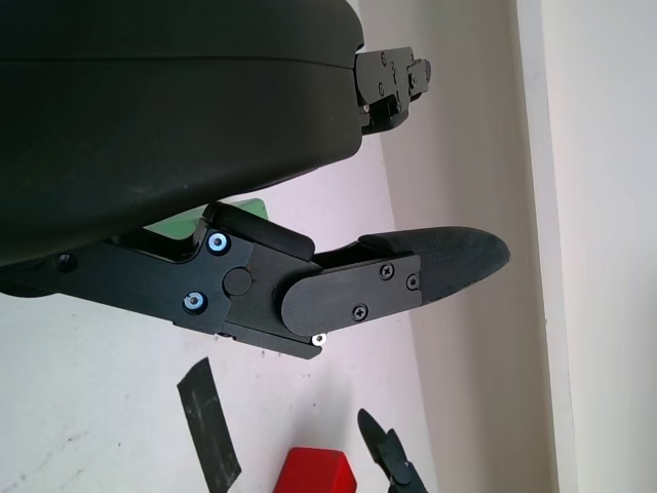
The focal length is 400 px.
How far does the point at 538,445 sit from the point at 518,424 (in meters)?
0.055

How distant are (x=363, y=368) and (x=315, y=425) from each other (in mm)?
146

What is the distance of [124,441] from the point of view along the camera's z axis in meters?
0.190

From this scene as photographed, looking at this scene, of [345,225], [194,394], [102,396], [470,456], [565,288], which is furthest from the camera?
[470,456]

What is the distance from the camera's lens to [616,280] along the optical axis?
0.606 meters

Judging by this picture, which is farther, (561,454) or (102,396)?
(561,454)

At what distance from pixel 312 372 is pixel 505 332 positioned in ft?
1.527

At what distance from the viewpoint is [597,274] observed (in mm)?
613

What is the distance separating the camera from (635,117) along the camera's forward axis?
0.533 m

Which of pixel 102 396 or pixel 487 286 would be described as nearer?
pixel 102 396

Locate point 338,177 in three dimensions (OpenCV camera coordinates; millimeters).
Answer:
(11, -79, 485)

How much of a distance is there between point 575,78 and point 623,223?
0.719ft

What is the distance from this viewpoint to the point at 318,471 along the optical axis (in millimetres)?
308

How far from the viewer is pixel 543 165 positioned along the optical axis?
57.2cm

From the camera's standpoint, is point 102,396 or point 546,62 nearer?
point 102,396

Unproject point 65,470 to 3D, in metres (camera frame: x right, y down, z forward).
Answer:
(-0.108, 0.093, 0.164)

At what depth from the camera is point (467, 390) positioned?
2.522 feet

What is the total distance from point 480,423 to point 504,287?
29.6 centimetres

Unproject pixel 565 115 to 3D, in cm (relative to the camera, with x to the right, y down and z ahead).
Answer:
(33.1, -17.8, 55.9)

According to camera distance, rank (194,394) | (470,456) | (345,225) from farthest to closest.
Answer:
(470,456)
(345,225)
(194,394)

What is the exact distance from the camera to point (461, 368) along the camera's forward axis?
0.758m

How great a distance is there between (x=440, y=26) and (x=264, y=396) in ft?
1.836

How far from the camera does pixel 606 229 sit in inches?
23.17
